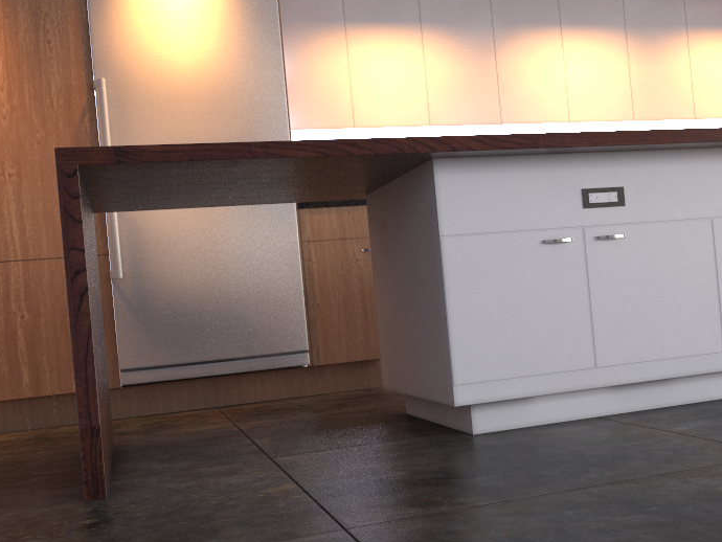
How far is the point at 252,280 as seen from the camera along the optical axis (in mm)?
4886

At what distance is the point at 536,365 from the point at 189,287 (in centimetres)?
230

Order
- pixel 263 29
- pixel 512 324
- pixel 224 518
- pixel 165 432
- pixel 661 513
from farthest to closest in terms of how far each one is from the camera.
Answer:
pixel 263 29 → pixel 165 432 → pixel 512 324 → pixel 224 518 → pixel 661 513

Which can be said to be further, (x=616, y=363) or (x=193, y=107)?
(x=193, y=107)

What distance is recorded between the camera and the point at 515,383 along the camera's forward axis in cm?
302

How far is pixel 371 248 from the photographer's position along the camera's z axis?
3.83 m

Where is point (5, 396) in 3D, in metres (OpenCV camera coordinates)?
(-1.70, 0.60, 4.64)

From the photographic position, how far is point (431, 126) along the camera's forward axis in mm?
5811

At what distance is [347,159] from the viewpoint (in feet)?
9.45

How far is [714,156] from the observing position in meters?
3.24

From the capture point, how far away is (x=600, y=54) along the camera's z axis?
612 cm

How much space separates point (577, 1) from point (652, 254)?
3.44 m

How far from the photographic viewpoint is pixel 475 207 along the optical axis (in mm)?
3015

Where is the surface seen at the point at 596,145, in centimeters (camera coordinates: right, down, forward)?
(77, -41, 300)

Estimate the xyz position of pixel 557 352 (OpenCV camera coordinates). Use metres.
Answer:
(0.66, 0.27, 3.05)

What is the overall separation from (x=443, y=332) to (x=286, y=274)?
6.71ft

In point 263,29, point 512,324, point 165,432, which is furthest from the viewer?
point 263,29

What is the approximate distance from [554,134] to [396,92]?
2.91 meters

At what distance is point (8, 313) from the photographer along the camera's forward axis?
15.3 ft

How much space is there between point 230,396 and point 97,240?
1.04 m

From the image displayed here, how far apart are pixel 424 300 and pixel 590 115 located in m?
3.37

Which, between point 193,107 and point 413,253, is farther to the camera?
point 193,107

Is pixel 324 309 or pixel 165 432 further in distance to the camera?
pixel 324 309
